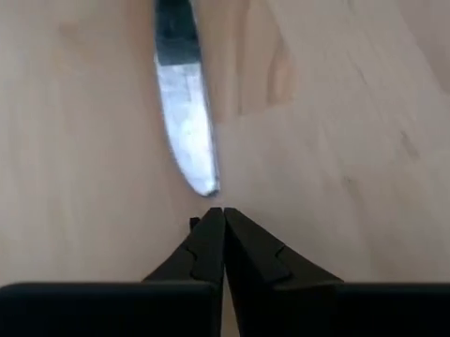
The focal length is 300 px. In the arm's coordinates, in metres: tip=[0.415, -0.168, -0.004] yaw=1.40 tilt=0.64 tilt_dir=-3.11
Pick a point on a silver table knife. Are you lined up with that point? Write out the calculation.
Silver table knife: pixel (185, 116)
Going straight down, the gripper lands at: (224, 224)
Error right in the picture ≈ -0.014 m
Error up in the picture ≈ 0.038 m
Picture right, in the arm's axes = (cos(yaw), sin(yaw)) = (cos(1.40), sin(1.40)) = (0.170, 0.985)
Picture up, in the arm's axes = (-sin(yaw), cos(yaw)) = (-0.985, 0.170)
Move = error right × picture right + error up × picture up = -0.014 × (0.170, 0.985) + 0.038 × (-0.985, 0.170) = (-0.040, -0.007) m
Target = tip + move = (0.415, -0.168) + (-0.040, -0.007) = (0.375, -0.175) m
Distance to move = √((-0.040)² + (-0.007)²) = 0.041 m
Lined up (within 0.02 m)? 0.041 ≥ 0.02, so no
